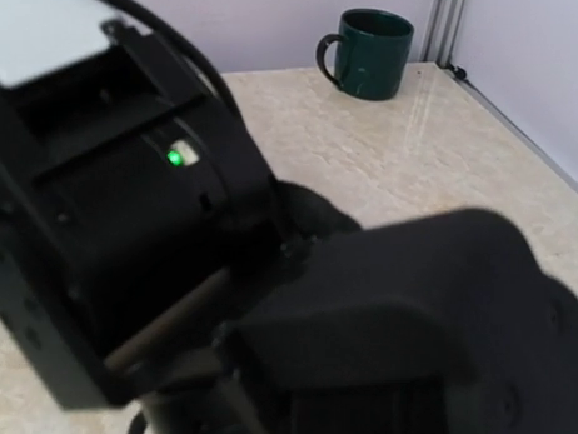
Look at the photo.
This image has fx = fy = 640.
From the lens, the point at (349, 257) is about 0.133 m away.
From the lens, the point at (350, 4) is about 0.833 m away.
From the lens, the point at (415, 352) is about 0.102 m away.
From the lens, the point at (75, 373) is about 0.140 m away.
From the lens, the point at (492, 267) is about 0.111 m away.
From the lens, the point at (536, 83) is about 0.749 m away.
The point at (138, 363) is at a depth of 0.147 m.
